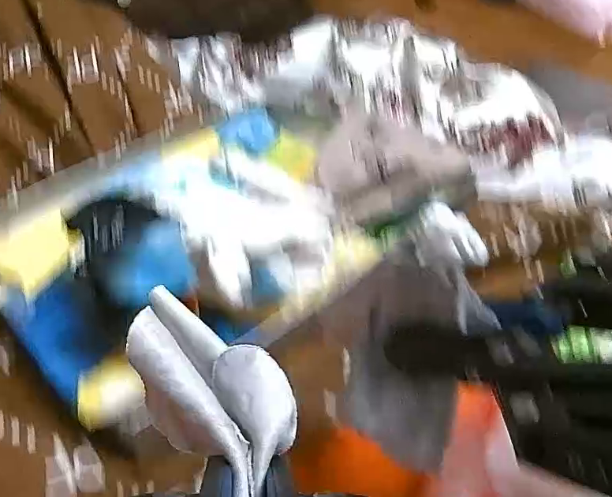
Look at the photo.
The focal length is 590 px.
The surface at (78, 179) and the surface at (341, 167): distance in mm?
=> 224 mm.
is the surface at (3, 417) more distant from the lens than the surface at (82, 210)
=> No.
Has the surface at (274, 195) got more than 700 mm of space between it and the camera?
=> No.
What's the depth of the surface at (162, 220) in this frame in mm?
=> 329 mm.
